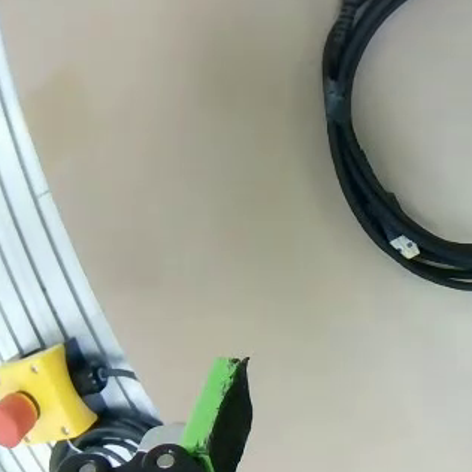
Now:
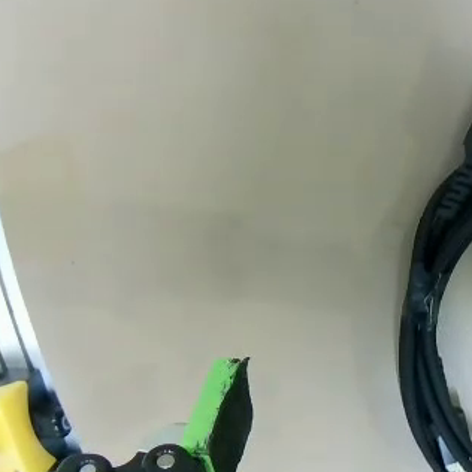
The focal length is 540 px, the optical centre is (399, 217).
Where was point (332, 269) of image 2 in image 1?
[272, 104]
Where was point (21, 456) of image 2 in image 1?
[66, 412]
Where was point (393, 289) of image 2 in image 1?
[318, 108]
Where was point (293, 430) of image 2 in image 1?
[269, 246]
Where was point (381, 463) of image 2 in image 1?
[344, 262]
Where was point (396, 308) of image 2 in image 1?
[324, 122]
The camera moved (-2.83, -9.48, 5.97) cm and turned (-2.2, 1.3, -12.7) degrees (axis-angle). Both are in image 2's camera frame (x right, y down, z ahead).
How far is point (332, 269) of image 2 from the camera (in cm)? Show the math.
Same point in image 1: (272, 104)
Lens distortion: small
With the camera's turn undone = (272, 104) rotated by (2.2, -1.3, 12.7) degrees = (289, 55)
Shift in y = 55 − 269 = -214 px
Pixels from centre = 55 − 217 = -162 px
Depth = (focal length × move down − pixels from centre × move ahead) / shift = (540 × (-9.48) − (-162) × 5.97) / (-214) = (-5119.2 − (-967.14)) / (-214) = -4152.06 / (-214) = 19.4 cm
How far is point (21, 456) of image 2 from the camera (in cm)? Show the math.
Same point in image 1: (66, 412)
Lens distortion: too large to triangulate
Depth ≈ 29.5 cm
